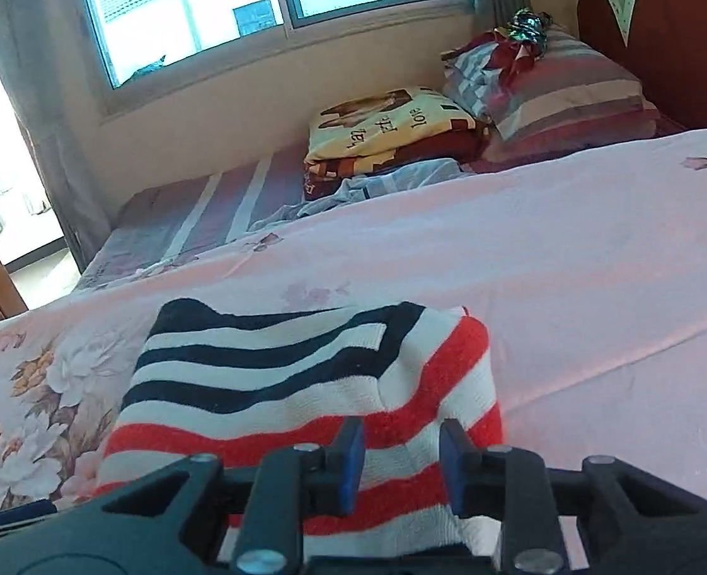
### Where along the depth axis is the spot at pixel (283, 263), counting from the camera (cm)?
~40.7 cm

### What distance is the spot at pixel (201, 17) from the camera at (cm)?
~169.6 cm

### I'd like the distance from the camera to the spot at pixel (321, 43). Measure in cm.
~159.2 cm

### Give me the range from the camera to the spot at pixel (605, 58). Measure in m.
~1.036 m

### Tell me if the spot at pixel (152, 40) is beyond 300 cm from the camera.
no

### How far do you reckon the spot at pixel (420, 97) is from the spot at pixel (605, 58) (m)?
~0.581 m

